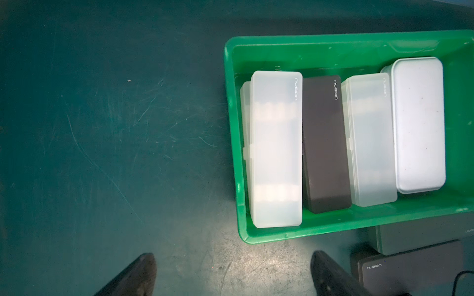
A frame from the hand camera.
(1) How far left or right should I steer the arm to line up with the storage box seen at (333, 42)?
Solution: 13.0 centimetres to the right.
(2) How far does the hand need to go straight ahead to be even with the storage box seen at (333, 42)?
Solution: 19.4 centimetres.
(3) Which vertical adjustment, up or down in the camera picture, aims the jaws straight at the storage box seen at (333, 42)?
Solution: Up.
